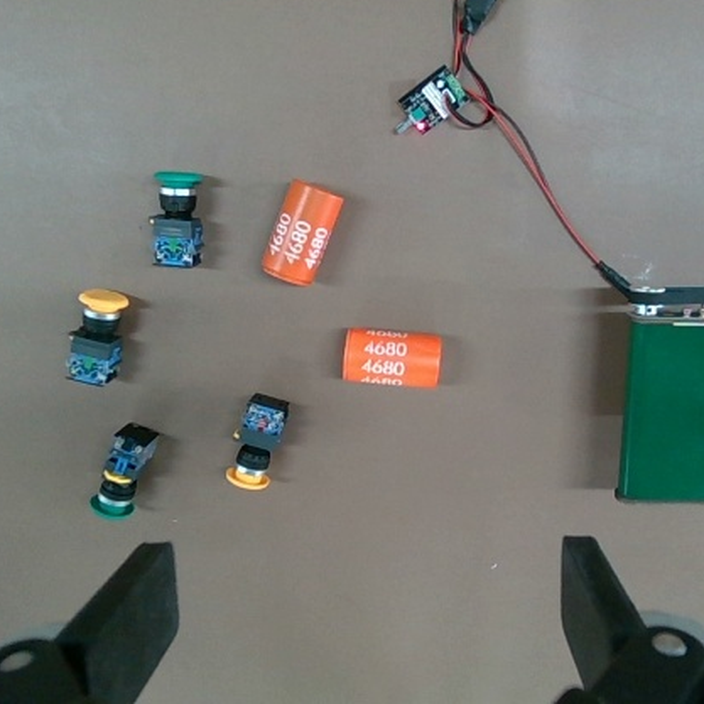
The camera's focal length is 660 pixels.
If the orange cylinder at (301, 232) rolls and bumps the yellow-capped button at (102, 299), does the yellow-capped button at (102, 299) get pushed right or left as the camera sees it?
left
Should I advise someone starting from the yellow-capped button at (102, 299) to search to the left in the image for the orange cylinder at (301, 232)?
no
